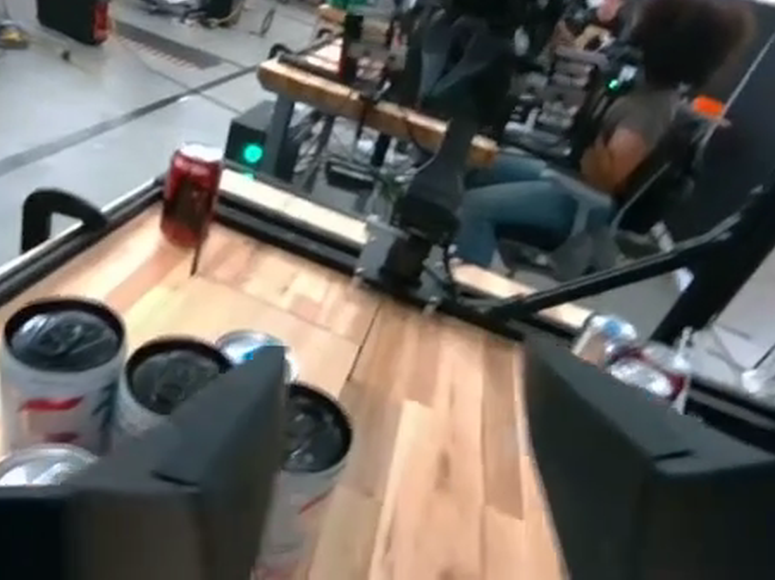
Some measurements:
- Splitting the image down the middle, would the left piece hold less or more of the white can at (173,365) than the right piece? Format: JSON
- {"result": "more"}
- If a pan meant to centre the white can at (173,365) went the wrong way, which edge of the view would the white can at (173,365) drift toward, left or right? Format: JSON
- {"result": "left"}
- For the tall can at (62,350) to come late in a sideways sweep across the picture, which side should the sweep start on, right or left? Format: JSON
- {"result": "right"}
